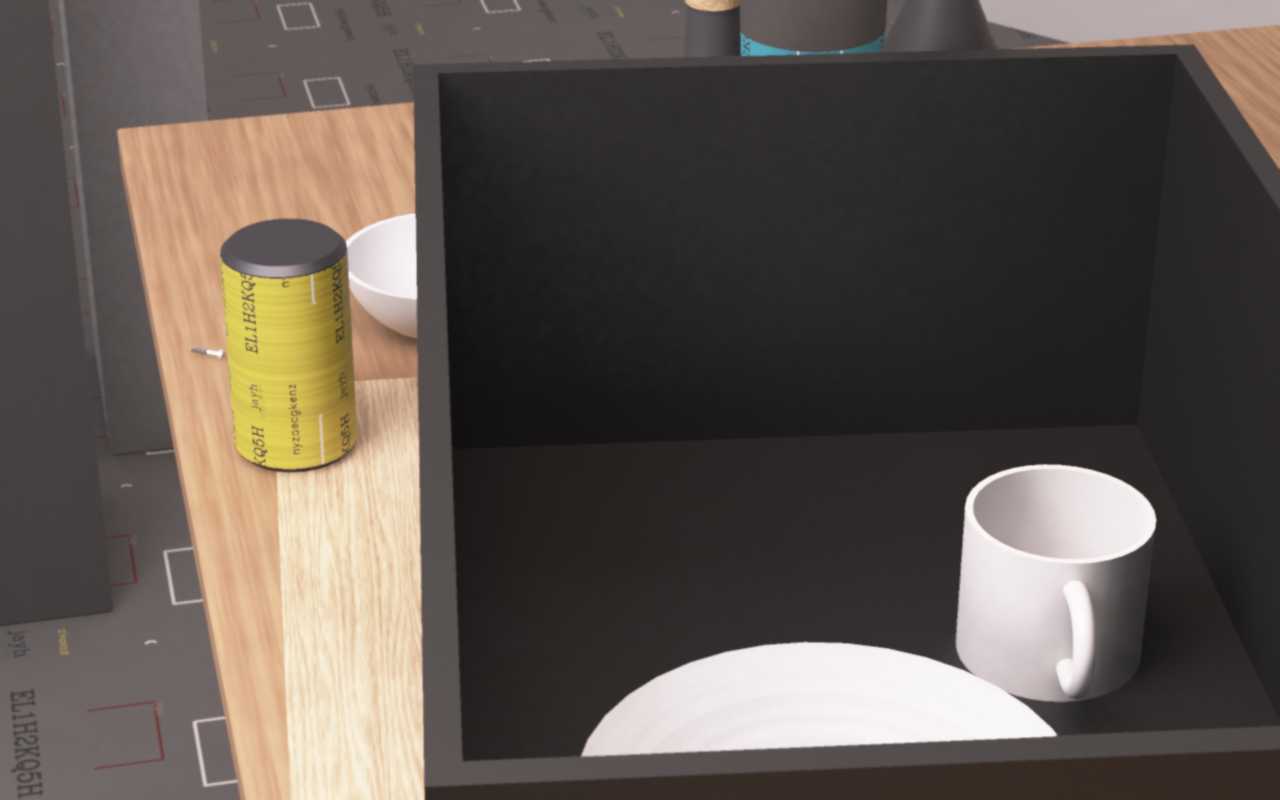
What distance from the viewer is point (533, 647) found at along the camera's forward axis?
1314mm

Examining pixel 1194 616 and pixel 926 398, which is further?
pixel 926 398

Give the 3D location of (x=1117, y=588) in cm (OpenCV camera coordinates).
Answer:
(21.8, 8.6, 125.4)

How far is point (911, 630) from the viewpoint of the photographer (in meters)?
1.33

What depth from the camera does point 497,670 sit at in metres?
1.30

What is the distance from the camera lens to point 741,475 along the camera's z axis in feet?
4.78

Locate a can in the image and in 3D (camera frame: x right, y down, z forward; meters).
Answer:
(289, 344), at (-0.181, -0.029, 1.421)

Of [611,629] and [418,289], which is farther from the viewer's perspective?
[611,629]

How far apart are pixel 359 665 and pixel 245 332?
21.2 centimetres

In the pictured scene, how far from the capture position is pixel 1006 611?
4.145 ft

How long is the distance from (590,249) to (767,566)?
0.628 feet

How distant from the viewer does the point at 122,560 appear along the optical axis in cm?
292.4

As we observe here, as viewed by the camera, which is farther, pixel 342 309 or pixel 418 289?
pixel 342 309

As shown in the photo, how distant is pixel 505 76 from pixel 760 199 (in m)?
0.15

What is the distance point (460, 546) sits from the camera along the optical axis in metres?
1.39

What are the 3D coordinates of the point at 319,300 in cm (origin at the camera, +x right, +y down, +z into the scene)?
(-16.5, -5.1, 141.6)

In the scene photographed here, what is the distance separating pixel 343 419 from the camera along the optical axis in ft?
4.79

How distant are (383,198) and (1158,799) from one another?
0.98 metres
